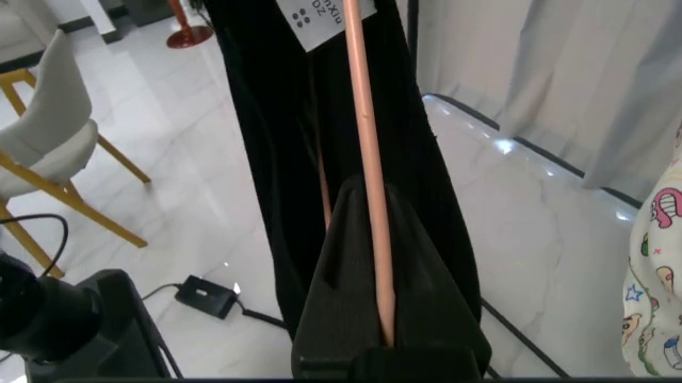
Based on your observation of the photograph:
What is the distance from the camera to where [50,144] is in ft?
3.474

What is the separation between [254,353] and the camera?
108.6 centimetres

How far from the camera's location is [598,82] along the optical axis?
1185mm

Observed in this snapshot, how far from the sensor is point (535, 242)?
3.998 feet

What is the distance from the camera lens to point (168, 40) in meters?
2.773

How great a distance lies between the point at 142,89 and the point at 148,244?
1385 mm

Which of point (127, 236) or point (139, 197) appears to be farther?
point (139, 197)

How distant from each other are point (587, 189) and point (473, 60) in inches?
28.99

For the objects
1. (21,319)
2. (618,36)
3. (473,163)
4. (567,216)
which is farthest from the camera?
(473,163)

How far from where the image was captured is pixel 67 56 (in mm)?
1064

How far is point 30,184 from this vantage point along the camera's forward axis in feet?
3.535

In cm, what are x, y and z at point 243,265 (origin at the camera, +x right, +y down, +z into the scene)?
(-36.7, 28.6, 132.0)

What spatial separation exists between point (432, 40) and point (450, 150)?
21.62 inches

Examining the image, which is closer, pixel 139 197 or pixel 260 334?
pixel 260 334

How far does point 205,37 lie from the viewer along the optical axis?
8.917ft

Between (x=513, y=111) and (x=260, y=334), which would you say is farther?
(x=513, y=111)

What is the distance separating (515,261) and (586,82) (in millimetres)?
696

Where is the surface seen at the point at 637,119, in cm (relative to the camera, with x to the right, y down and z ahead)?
(97.9, -23.4, 111.1)

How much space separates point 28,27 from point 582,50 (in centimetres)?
386.8

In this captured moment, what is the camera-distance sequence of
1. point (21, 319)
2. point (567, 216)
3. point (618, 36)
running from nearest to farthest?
1. point (21, 319)
2. point (618, 36)
3. point (567, 216)

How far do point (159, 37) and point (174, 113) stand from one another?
1259 mm

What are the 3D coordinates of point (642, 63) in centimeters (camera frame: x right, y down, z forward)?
(91.5, -38.7, 102.4)

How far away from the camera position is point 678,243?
1.332 ft
